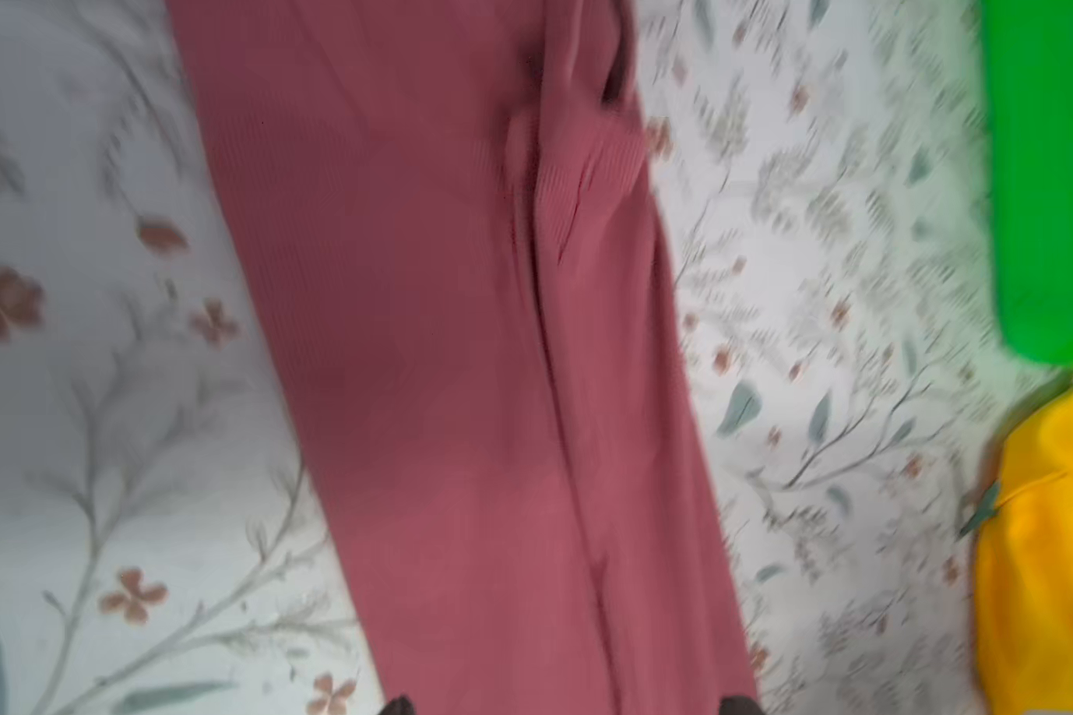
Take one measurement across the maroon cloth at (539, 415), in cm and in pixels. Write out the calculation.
Real span ~ 14.4 cm
Edge pixels: (305, 458), (685, 389)
Apparent span = sqrt((685 - 305)**2 + (458 - 389)**2) = 386 px
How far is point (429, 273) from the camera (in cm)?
17.7
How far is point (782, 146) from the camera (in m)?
0.265
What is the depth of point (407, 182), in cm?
17.5
